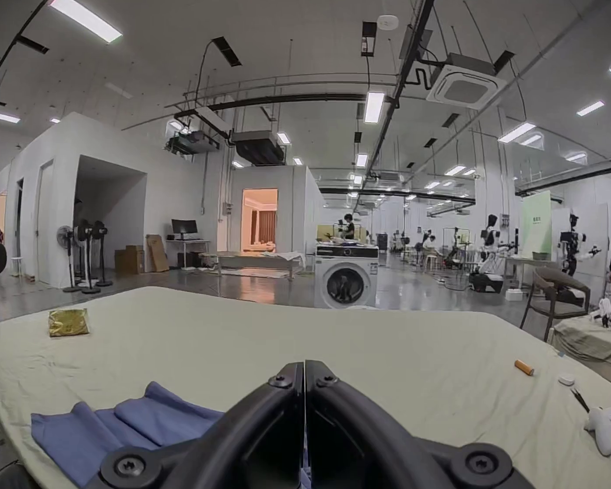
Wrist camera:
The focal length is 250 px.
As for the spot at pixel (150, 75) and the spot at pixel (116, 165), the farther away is the spot at pixel (150, 75).
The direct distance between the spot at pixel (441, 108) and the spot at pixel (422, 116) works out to 2.7 ft.
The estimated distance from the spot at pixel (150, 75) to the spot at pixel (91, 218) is 13.9 ft.
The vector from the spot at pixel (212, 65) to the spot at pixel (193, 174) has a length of 10.2 ft.
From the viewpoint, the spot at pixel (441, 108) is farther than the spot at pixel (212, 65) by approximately 4.4 ft.
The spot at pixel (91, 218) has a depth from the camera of 16.7 ft.
